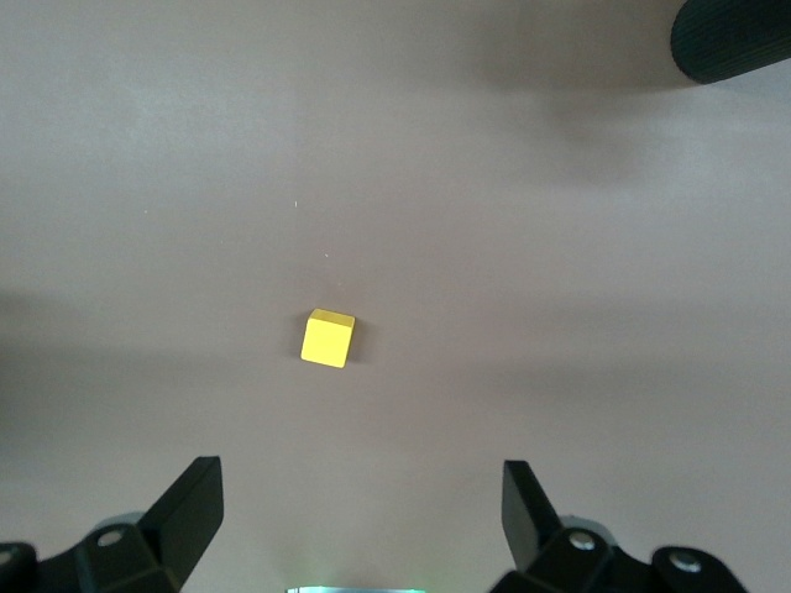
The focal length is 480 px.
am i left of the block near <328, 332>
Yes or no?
No.

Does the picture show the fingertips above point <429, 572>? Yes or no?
Yes.

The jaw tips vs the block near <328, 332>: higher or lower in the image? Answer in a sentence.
The jaw tips are lower in the image.

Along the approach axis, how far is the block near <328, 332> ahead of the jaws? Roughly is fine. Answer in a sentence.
To be level with the block near <328, 332>, the gripper must still advance 0.37 meters.

